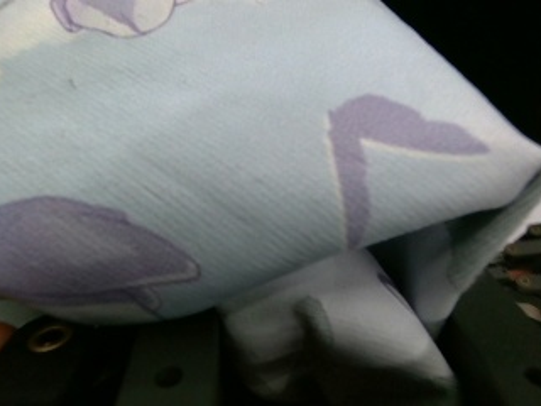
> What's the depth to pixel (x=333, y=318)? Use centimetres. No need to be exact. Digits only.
6
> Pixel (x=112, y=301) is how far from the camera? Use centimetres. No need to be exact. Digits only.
6
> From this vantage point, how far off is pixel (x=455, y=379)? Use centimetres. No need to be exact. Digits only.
7
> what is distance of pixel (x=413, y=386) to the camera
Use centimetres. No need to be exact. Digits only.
7
